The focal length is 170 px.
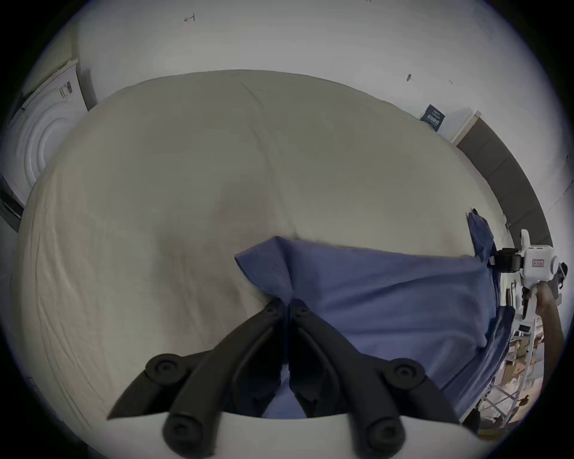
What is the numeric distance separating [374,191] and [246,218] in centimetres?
16.7

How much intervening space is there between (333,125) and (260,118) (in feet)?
0.443

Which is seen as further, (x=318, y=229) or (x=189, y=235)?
(x=318, y=229)

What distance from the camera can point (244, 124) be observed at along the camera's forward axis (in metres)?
0.222

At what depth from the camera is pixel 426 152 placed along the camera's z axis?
348 mm

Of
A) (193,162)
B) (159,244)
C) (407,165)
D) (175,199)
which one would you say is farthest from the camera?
(407,165)

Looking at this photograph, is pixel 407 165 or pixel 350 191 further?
pixel 407 165

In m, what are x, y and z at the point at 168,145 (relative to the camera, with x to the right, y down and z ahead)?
(-0.166, -0.119, 0.179)

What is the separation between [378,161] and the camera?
0.244 meters

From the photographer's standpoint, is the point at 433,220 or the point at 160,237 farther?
the point at 433,220

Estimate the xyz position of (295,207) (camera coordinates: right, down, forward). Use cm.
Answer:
(0.8, -2.2, 16.6)

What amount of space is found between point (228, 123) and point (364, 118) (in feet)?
1.074

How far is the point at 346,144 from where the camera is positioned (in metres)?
0.245

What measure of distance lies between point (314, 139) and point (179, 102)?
0.304m

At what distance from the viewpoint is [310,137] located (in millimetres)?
232

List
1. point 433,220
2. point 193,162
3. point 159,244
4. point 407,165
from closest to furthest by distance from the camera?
point 159,244
point 193,162
point 433,220
point 407,165

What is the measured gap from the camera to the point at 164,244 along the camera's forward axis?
0.125 m

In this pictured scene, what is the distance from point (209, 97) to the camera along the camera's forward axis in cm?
26.7

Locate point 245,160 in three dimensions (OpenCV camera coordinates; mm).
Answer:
(-49, -82, 185)

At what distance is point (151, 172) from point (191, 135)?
81 mm

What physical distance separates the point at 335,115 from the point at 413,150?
0.711ft

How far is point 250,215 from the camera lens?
153 millimetres

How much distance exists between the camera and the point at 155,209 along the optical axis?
0.447ft
